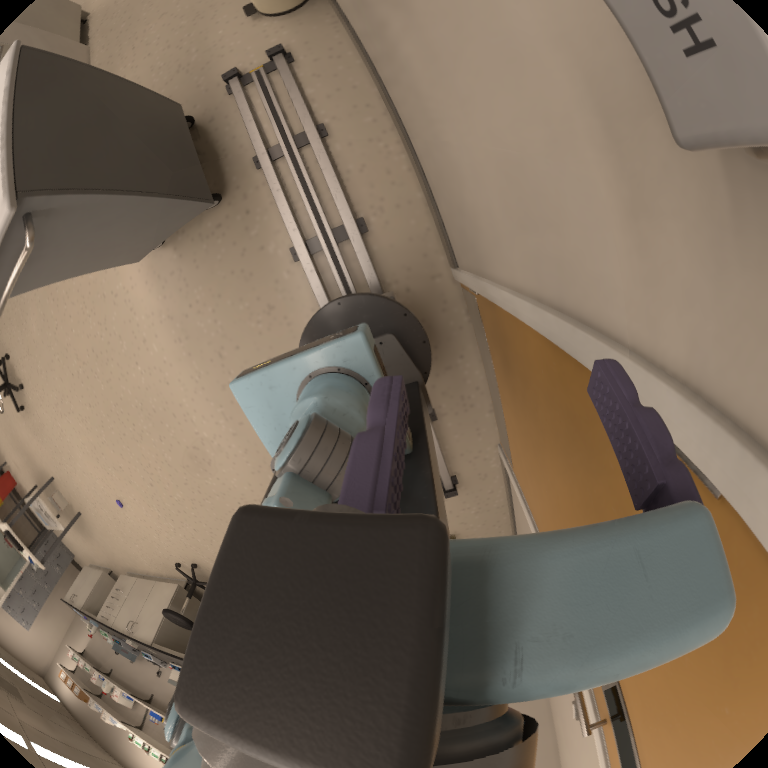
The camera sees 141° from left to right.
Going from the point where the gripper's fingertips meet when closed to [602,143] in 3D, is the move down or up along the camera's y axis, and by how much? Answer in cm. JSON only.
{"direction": "up", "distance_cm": 18.7}

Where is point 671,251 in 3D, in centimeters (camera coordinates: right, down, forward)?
(19.6, -9.1, 13.5)

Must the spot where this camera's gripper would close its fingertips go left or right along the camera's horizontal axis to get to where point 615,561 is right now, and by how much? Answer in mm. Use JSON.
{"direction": "right", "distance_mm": 32}

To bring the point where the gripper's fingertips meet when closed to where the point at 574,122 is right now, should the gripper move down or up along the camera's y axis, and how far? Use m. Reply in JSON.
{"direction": "up", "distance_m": 0.221}

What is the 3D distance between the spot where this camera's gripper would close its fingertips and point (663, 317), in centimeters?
21.9

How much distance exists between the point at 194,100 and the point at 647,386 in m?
1.68

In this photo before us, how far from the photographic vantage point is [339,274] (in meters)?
1.09

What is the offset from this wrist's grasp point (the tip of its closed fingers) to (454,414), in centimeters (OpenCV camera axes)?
(30.3, 13.2, 123.6)

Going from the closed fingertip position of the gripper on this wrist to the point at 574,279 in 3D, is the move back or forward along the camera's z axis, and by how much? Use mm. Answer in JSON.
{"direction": "forward", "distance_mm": 179}

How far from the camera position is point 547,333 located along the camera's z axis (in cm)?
41.2

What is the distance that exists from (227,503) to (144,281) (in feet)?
4.46

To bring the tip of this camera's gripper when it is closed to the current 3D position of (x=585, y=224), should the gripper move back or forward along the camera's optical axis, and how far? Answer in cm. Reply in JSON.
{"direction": "forward", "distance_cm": 11.1}

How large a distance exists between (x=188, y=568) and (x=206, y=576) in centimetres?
19.3

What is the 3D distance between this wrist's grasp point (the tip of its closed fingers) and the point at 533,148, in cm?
32.6

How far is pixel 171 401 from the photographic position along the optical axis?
4.521 ft

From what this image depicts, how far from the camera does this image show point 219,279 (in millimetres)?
1118

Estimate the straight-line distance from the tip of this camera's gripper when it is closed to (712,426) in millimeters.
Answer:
211

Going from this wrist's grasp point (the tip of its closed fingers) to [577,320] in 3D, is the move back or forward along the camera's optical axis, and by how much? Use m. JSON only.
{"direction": "forward", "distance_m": 0.208}

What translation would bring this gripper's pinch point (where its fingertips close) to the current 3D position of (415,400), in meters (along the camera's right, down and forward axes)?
(0.081, 0.044, 0.769)

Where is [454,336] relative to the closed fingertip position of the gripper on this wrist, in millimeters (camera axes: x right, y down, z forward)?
(269, -190, 1085)
